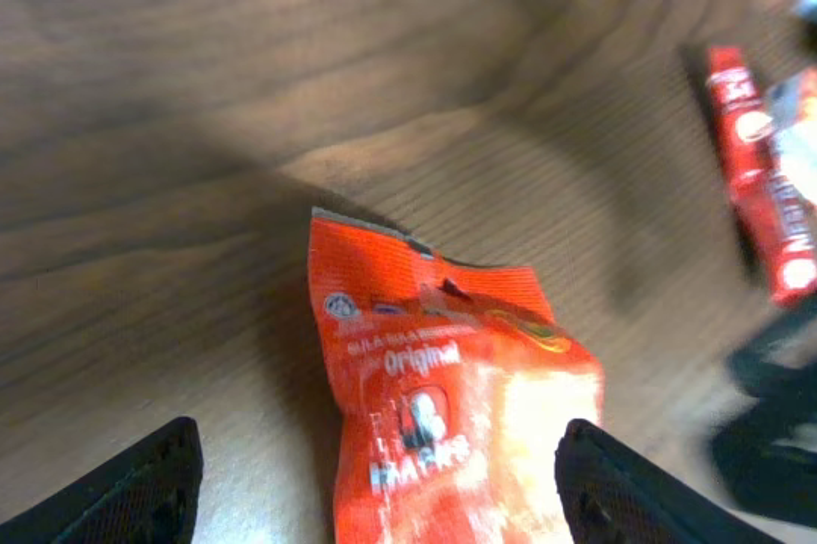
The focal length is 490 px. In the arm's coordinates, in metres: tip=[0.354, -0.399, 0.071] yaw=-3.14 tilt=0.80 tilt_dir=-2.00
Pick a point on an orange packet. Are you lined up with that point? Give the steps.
Orange packet: pixel (465, 380)
Going straight down, the gripper lands at: (282, 425)
Gap right in the picture ≈ 0.042 m
Gap up in the picture ≈ 0.014 m
Picture right, in the arm's axes = (cos(yaw), sin(yaw)) = (cos(-3.14), sin(-3.14)) = (-1.000, -0.002)
Picture up, in the arm's axes = (-sin(yaw), cos(yaw)) = (0.002, -1.000)
Move = gap right × picture right + gap up × picture up = 0.042 × (-1.000, -0.002) + 0.014 × (0.002, -1.000) = (-0.042, -0.014) m
Target = tip + move = (0.354, -0.399) + (-0.042, -0.014) = (0.312, -0.413) m
Length of the move = √((-0.042)² + (-0.014)²) = 0.044 m
Lined up (within 0.02 m)? 0.044 ≥ 0.02, so no
